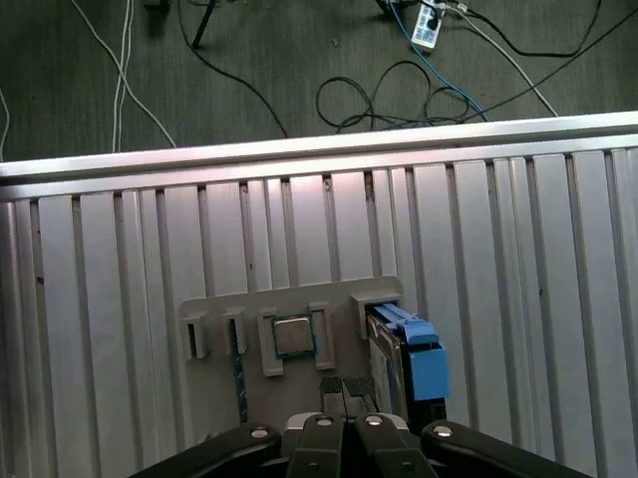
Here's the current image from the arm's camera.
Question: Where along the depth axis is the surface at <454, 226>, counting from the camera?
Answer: Roughly 38.5 centimetres

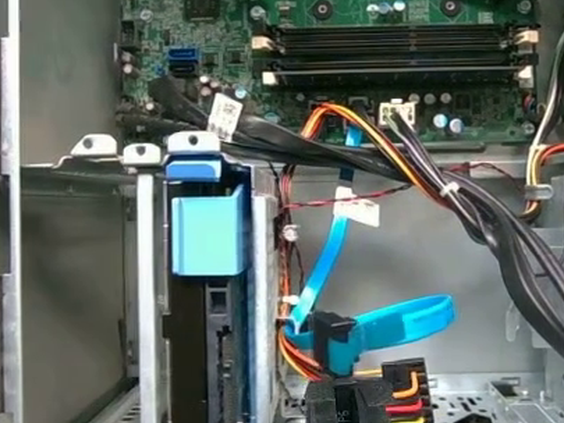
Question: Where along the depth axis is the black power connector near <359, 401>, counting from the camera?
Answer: Roughly 14.9 centimetres

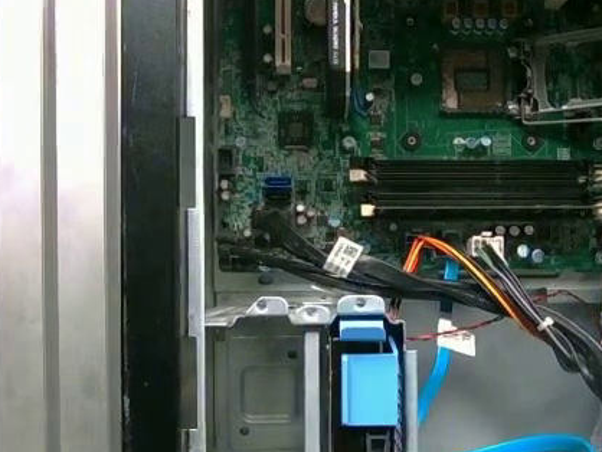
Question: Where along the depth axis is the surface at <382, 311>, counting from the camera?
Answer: Roughly 20.5 centimetres

